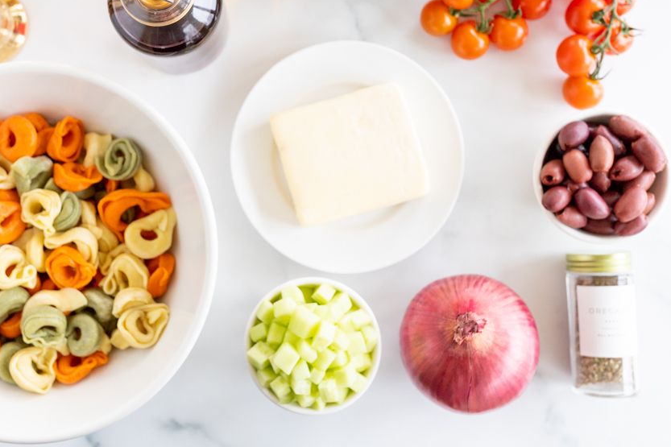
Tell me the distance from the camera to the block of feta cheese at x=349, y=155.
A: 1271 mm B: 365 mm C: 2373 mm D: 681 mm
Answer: D
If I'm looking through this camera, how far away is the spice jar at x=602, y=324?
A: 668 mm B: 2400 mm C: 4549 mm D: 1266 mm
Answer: A
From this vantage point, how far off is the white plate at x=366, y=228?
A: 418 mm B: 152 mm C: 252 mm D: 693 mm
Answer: D
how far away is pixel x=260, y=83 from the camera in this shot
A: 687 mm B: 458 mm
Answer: A
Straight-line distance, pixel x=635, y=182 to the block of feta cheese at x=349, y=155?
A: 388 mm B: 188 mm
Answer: B
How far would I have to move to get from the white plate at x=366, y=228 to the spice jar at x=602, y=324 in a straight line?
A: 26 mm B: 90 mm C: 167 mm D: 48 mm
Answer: C
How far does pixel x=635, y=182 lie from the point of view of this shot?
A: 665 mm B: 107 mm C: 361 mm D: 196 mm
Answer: A
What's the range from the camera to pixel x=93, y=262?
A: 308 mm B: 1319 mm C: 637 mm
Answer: C
